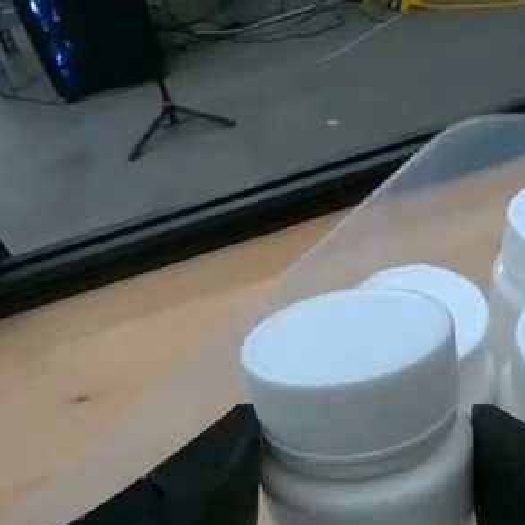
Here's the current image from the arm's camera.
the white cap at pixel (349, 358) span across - 3cm.
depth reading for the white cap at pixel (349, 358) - 9cm.
